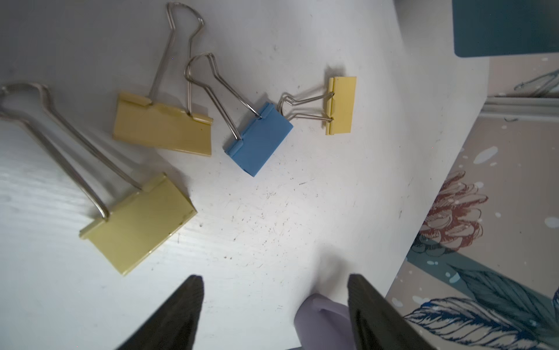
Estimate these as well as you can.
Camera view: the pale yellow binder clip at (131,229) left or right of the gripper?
left
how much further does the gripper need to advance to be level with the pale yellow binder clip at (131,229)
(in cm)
~2.4 cm
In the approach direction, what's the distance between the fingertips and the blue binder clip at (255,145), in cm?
~8.1 cm
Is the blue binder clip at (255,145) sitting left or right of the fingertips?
left
